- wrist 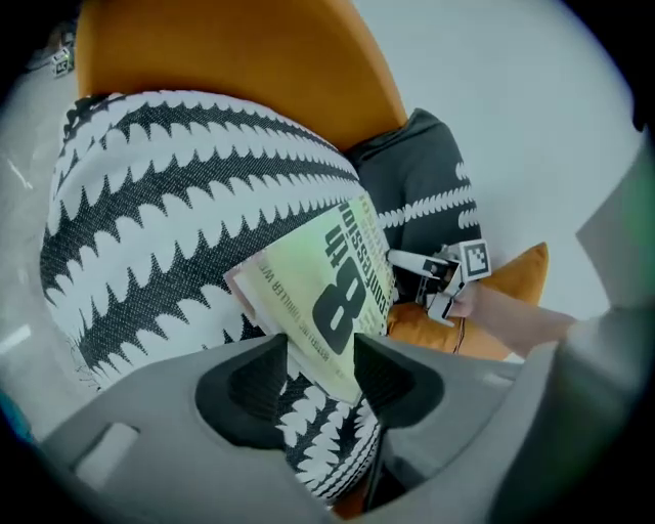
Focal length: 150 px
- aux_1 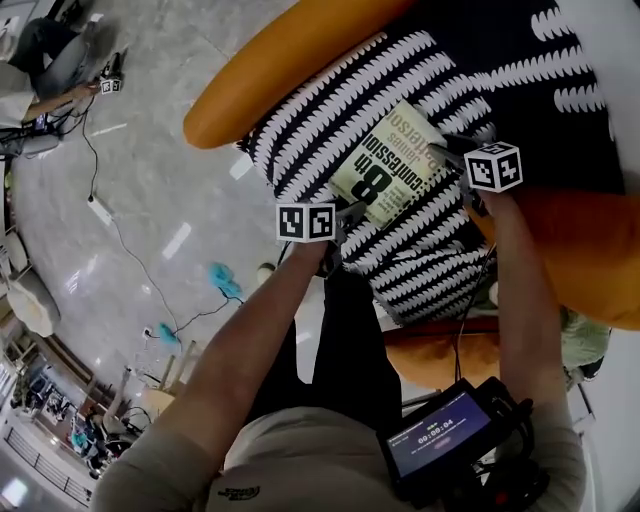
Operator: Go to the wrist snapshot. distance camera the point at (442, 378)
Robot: 4.0 cm
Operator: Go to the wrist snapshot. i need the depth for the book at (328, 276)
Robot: 12.6 cm
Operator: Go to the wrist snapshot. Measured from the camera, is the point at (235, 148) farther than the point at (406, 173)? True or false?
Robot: false
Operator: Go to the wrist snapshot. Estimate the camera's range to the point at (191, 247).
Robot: 8.0 cm
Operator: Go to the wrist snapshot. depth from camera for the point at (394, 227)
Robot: 42.1 cm
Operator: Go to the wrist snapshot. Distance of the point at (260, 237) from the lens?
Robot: 11.9 cm
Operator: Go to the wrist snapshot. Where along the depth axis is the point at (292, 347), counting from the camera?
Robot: 9.5 cm
